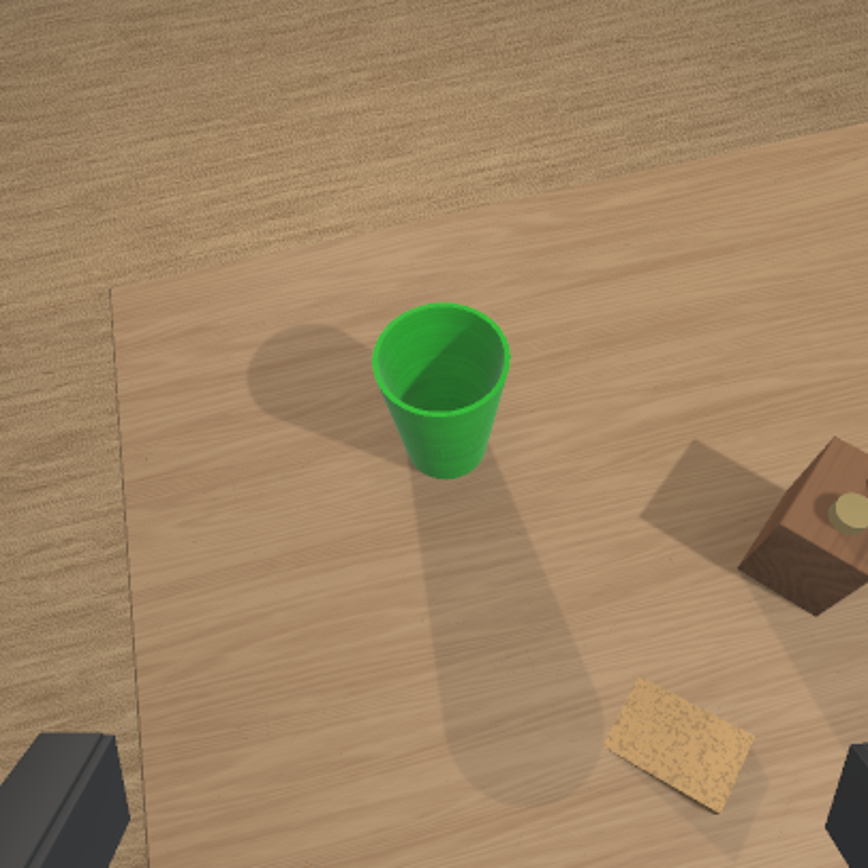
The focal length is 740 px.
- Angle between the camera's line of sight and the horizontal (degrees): 60
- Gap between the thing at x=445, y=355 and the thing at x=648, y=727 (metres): 0.16
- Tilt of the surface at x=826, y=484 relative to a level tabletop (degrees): 0
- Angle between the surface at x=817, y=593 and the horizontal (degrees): 90
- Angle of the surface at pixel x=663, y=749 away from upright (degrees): 80
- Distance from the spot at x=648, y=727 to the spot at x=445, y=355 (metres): 0.24
